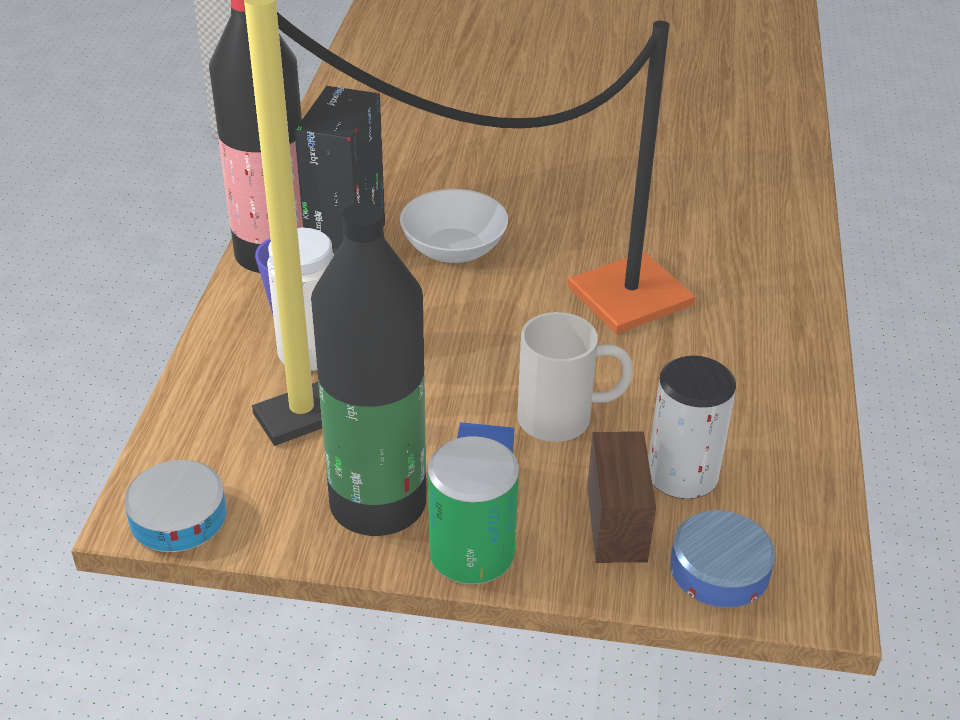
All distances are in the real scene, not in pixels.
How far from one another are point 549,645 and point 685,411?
37.23 inches

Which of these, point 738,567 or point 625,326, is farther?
point 625,326

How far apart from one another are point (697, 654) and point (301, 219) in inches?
38.02

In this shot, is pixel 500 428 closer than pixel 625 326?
Yes

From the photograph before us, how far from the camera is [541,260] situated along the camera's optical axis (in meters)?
1.454

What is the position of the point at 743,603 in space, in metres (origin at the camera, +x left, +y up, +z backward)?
(-0.220, -0.203, -1.082)

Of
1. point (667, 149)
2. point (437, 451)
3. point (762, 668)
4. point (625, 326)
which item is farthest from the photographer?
point (762, 668)

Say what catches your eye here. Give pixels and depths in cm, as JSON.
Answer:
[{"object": "can", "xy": [722, 558], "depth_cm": 108.3}, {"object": "mug", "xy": [562, 382], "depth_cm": 118.6}]

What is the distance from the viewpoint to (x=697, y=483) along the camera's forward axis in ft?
3.817

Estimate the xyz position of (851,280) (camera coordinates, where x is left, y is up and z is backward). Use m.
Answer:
(-0.764, 0.164, -2.673)

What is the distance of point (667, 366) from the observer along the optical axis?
1134 millimetres

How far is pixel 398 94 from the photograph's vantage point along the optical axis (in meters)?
1.086

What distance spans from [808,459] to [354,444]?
0.440 meters

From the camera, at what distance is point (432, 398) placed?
1.279 metres

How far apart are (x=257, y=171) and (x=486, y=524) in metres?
0.497

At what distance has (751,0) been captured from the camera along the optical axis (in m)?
1.961

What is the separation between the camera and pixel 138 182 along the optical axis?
2.910 m

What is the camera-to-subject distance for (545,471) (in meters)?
1.205
